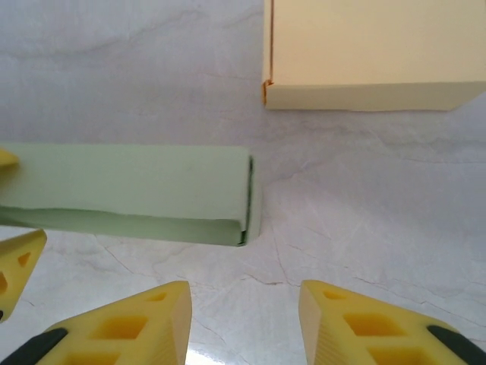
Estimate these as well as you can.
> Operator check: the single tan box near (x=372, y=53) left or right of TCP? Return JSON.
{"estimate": "right"}
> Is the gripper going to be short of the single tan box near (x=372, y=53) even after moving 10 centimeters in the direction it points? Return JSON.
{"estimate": true}
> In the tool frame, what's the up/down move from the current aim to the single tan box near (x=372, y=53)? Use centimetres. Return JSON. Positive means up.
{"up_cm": 6.3}
